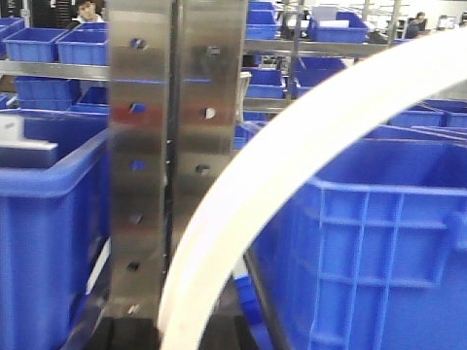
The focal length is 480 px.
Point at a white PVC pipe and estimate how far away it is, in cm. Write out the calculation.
Location: (271, 165)
Opposite edges: (160, 331), (434, 34)
Size in pixels = sqrt((434 - 160)^2 + (331 - 34)^2) = 404 px
Real size ≈ 7.9 cm
Distance from the camera = focal length * real size / size in pixels = 480 * 7.9 / 404 = 9.4 cm
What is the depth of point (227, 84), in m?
0.399
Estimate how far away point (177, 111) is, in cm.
40.9
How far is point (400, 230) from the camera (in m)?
0.376
